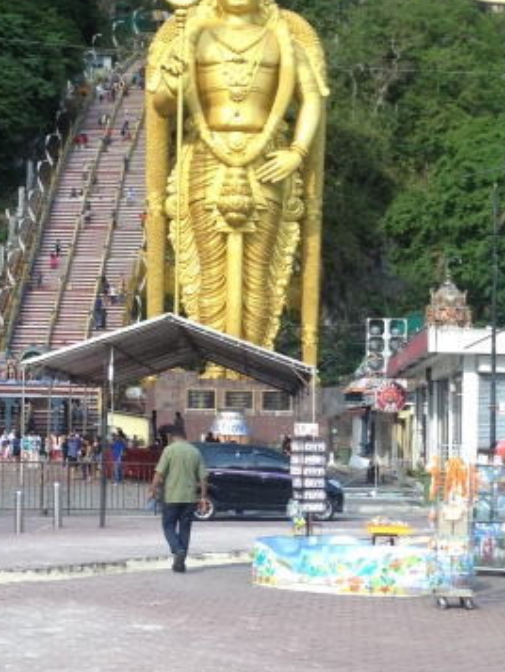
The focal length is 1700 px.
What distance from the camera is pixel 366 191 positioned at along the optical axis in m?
57.2

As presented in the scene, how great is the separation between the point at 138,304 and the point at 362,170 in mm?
11856

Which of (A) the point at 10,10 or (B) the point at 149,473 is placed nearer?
(B) the point at 149,473

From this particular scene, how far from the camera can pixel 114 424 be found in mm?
41346

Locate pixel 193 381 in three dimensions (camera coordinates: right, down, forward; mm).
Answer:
(-1276, 973, 36515)

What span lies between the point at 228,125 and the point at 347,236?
15321 mm

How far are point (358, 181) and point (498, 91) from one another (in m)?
6.29

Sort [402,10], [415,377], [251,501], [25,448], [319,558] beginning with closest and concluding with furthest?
1. [319,558]
2. [251,501]
3. [25,448]
4. [415,377]
5. [402,10]

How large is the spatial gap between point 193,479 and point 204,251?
81.9ft

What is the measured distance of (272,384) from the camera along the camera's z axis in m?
32.3

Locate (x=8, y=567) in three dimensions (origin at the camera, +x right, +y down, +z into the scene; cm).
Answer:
(-230, 219, 1601)

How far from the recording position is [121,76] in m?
66.8

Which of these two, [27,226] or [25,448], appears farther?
[27,226]

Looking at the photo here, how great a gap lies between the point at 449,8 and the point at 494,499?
49.6 metres

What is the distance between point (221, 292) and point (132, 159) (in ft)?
62.2

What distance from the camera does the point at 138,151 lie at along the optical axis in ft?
195

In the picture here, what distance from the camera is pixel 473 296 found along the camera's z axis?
52.5 meters

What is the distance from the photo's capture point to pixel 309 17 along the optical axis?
67139mm

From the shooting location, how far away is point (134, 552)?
1840 centimetres

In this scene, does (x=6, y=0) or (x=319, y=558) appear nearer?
(x=319, y=558)

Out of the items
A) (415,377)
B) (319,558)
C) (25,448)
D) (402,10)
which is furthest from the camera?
(402,10)

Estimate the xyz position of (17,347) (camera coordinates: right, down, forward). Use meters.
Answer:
(-6.53, 0.32, 47.36)

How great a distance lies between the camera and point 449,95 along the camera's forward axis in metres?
59.8
